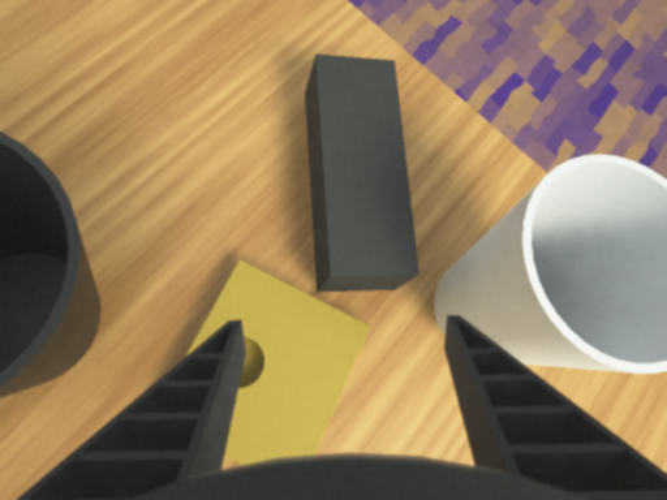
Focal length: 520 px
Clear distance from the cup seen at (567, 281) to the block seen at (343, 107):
18 mm
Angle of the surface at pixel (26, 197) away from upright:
8 deg
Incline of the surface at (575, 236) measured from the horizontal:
83 deg
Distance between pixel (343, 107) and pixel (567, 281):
138 mm
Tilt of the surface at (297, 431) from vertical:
90 deg
